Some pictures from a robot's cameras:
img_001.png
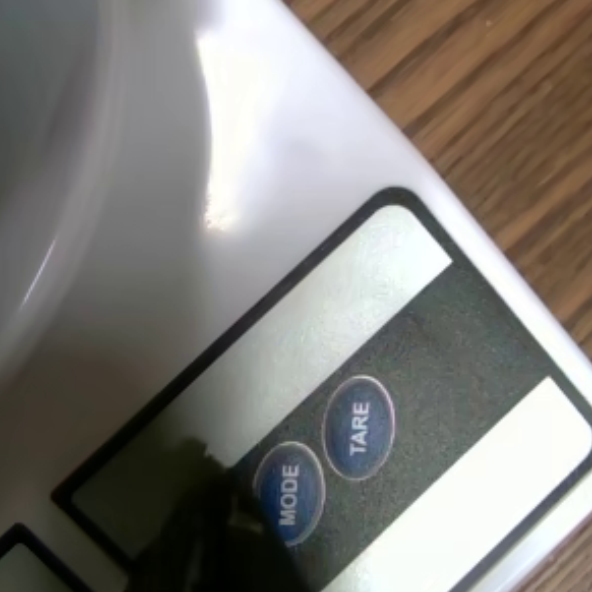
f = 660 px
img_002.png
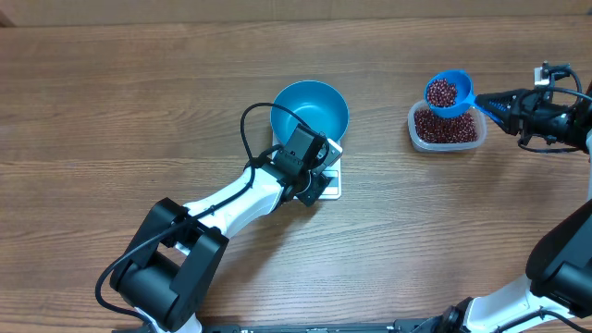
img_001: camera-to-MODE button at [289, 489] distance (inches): 3.9
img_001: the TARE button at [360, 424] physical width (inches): 0.4
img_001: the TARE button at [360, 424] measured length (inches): 0.6
